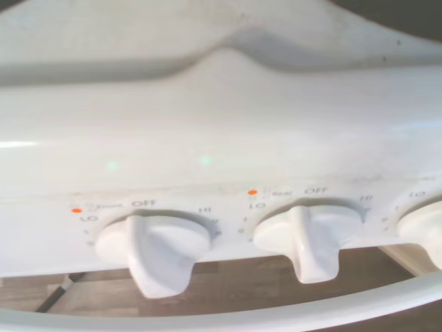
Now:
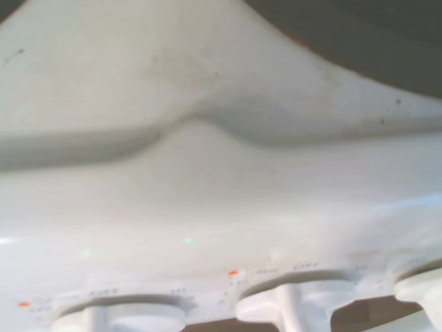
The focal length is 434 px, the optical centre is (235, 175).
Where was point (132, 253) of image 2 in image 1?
[170, 158]
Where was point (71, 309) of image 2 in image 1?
[115, 220]
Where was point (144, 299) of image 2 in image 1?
[176, 215]
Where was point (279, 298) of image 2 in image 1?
[292, 218]
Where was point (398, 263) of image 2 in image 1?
[400, 196]
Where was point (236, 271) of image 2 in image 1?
[255, 190]
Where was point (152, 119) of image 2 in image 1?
[188, 51]
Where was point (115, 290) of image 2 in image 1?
[152, 202]
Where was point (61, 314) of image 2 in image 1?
[106, 225]
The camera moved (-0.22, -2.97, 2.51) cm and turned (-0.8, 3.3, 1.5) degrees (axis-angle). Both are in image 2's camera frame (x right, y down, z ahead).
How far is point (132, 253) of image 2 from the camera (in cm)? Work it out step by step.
In image 1: (170, 158)
Lens distortion: small
With the camera's turn undone = (170, 158) rotated by (0.8, -3.3, -1.5) degrees = (144, 154)
Shift in y = 154 - 253 = -99 px
Pixels from centre = 154 - 175 = -21 px
Depth = (focal length * move down - pixels from centre * move ahead) / shift = (434 * (-2.97) - (-21) * 2.51) / (-99) = (-1288.98 - (-52.71)) / (-99) = -1236.27 / (-99) = 12.5 cm
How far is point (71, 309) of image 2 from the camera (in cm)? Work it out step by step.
In image 1: (115, 220)
Lens distortion: small
With the camera's turn undone = (115, 220) rotated by (0.8, -3.3, -1.5) degrees = (89, 218)
Shift in y = 218 - 309 = -91 px
Pixels from centre = 218 - 175 = 43 px
Depth = (focal length * move down - pixels from centre * move ahead) / shift = (434 * (-2.97) - 43 * 2.51) / (-91) = (-1288.98 - 107.93) / (-91) = -1396.91 / (-91) = 15.4 cm
